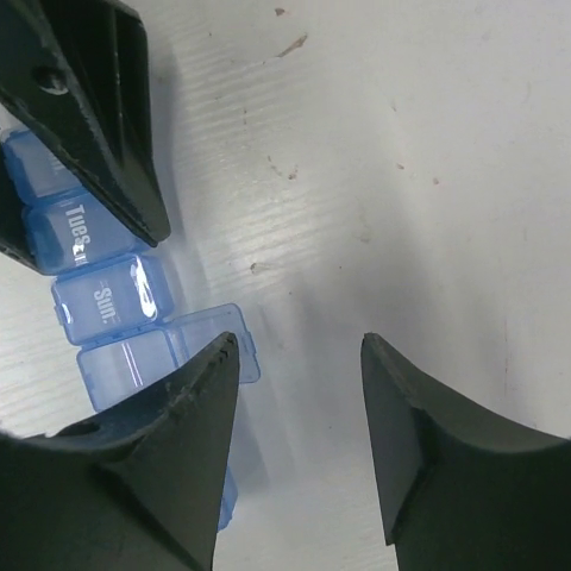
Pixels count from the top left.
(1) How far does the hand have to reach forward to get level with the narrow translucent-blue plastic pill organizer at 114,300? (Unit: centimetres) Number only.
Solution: 2.6
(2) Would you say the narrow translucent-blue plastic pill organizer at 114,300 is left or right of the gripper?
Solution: left
